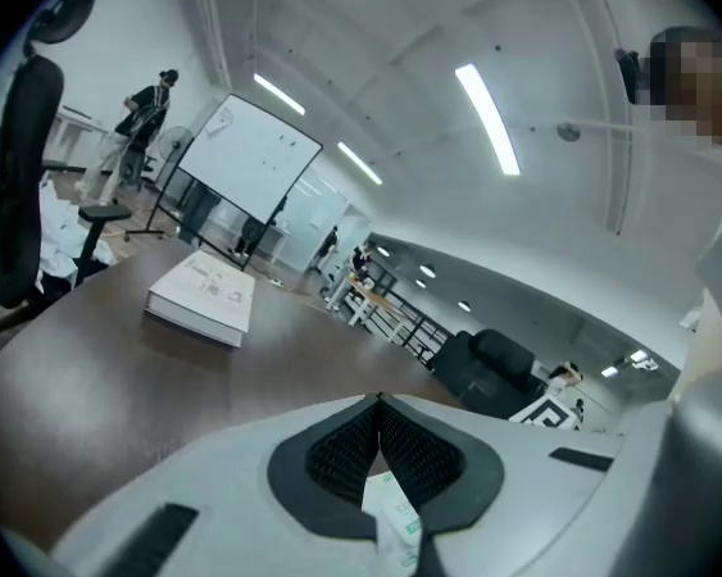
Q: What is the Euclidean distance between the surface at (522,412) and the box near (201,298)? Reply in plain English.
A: My estimate is 1.7 feet.
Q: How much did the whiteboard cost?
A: I can't tell the whiteboard's price from the photo.
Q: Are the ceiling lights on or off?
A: On
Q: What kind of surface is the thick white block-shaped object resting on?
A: A dark brown tabletop
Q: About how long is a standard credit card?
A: About 8.6 centimetres
